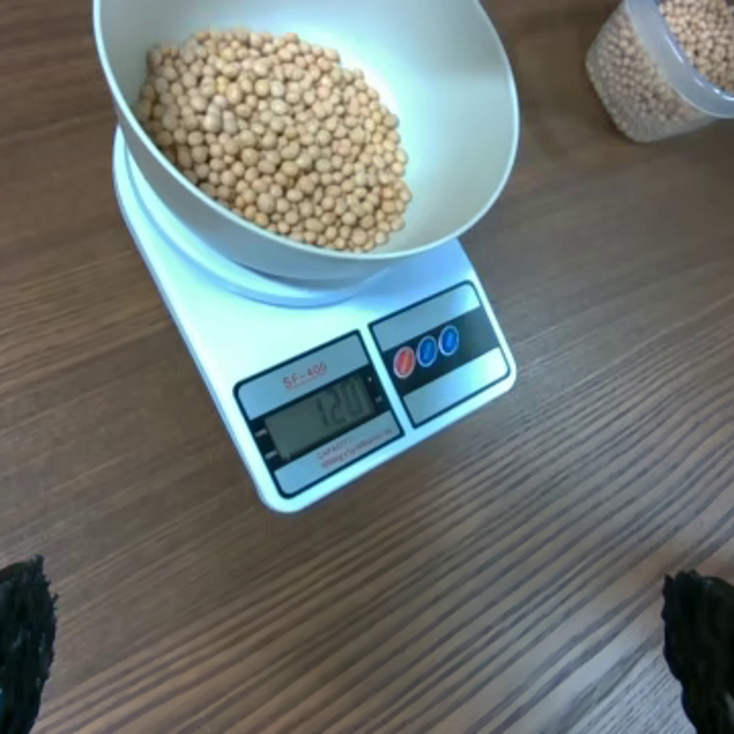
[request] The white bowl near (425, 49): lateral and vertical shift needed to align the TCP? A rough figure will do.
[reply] 0.02 metres right; 0.07 metres up.
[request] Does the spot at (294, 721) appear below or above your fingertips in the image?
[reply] Below.
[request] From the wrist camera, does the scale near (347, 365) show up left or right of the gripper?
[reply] Left.
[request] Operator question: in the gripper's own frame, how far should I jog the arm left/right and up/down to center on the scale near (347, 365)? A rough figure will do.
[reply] 0.01 metres left; 0.06 metres down.
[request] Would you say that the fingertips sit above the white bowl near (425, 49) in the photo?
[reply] No.
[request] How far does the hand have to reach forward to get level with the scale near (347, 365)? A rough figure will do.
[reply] 0.21 metres.
